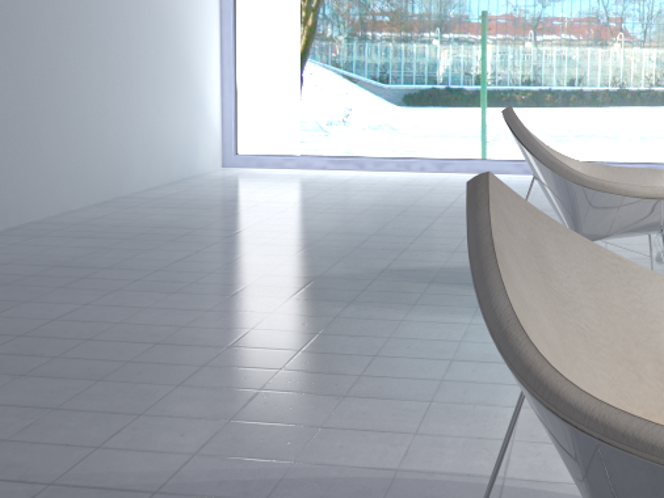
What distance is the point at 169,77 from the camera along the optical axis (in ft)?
29.6

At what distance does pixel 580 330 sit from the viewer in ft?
6.65

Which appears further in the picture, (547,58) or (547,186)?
(547,58)

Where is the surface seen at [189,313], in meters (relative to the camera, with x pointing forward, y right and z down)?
(4.40, -0.54, 0.25)

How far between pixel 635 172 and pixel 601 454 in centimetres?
388

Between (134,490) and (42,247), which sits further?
(42,247)

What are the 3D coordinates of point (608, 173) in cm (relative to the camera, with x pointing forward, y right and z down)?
(525, 125, -34)

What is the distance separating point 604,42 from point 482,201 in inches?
377

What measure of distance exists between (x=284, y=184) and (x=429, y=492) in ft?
21.4

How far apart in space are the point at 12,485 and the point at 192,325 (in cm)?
161

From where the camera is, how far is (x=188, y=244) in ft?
19.9

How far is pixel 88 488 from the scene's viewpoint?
261cm

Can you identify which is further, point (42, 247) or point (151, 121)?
point (151, 121)

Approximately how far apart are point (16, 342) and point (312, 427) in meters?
1.38

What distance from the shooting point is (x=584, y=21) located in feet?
36.3

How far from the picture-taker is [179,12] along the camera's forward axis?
917 cm

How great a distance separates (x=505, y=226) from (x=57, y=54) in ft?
18.6

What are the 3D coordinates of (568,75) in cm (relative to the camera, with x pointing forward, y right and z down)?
(1117, 228, -167)

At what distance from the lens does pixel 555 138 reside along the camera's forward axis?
11297mm

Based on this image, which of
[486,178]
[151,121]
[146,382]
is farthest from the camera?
[151,121]

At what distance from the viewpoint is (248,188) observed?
343 inches

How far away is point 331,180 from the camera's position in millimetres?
9296

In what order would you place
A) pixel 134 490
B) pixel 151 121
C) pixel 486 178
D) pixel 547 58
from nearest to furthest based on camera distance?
1. pixel 486 178
2. pixel 134 490
3. pixel 151 121
4. pixel 547 58
